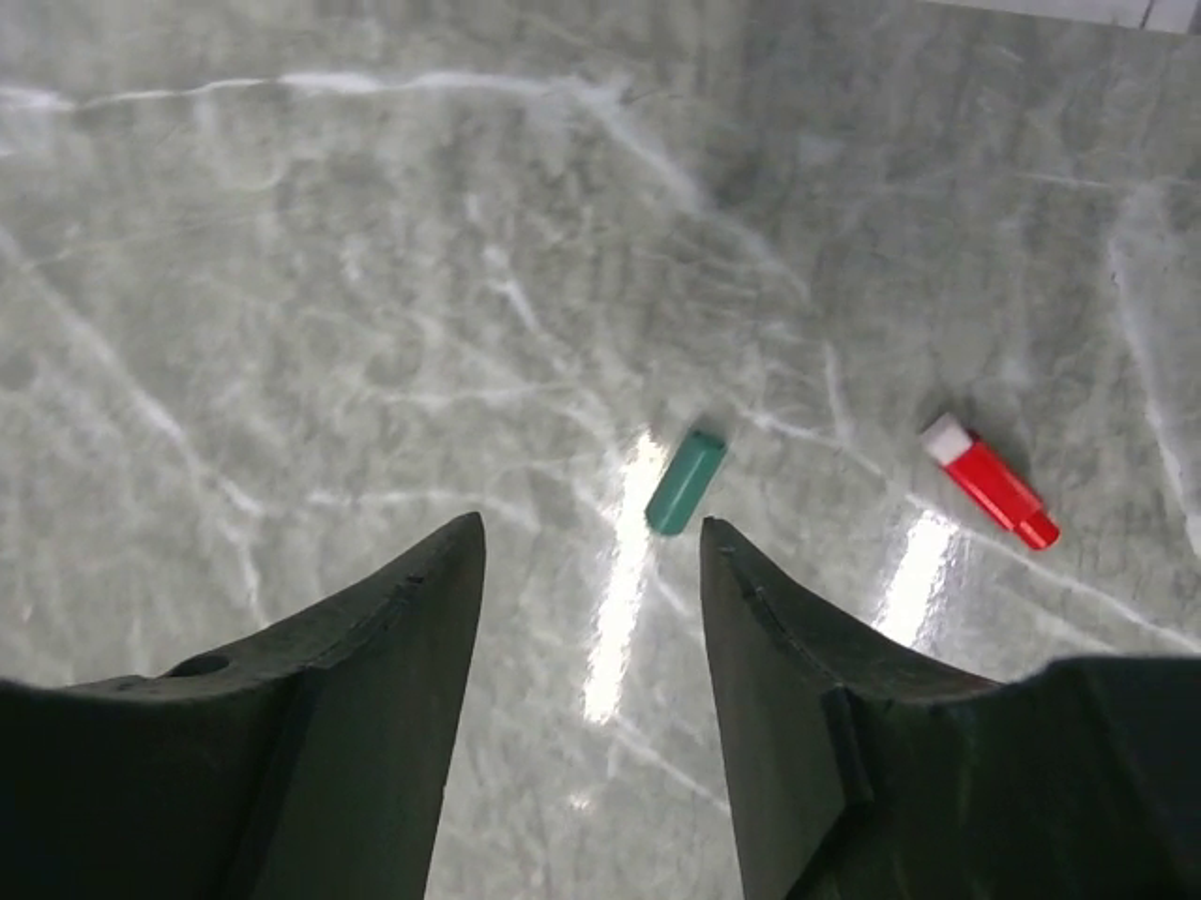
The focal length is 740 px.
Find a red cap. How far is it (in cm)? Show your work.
Pixel: (989, 480)
Endpoints: (930, 423), (1051, 544)
Span in the image = √((1051 - 930)² + (544 - 423)²) = 171 px
Actual span ≈ 4.2 cm
Distance = focal length · actual span / span in the image = 740 · 4.2 / 171 = 18.2 cm
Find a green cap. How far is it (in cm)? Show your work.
Pixel: (685, 480)
Endpoints: (656, 532), (712, 432)
Span in the image = √((712 - 656)² + (532 - 432)²) = 115 px
Actual span ≈ 3.4 cm
Distance = focal length · actual span / span in the image = 740 · 3.4 / 115 = 21.9 cm
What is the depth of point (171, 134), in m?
0.23
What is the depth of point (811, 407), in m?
0.20
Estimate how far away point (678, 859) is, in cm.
25.8
